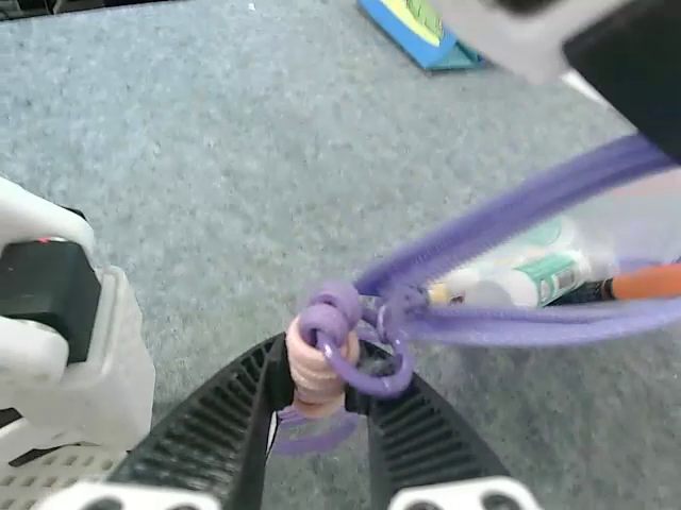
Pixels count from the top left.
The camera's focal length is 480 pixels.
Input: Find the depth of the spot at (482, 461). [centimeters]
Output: About 8.4 centimeters from the camera.
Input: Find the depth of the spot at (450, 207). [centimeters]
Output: About 38.1 centimeters from the camera.
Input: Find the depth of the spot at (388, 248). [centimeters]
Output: About 34.5 centimeters from the camera.
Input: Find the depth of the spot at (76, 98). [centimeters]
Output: About 42.3 centimeters from the camera.
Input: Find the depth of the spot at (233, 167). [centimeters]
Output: About 38.5 centimeters from the camera.
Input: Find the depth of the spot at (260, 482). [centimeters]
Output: About 9.4 centimeters from the camera.
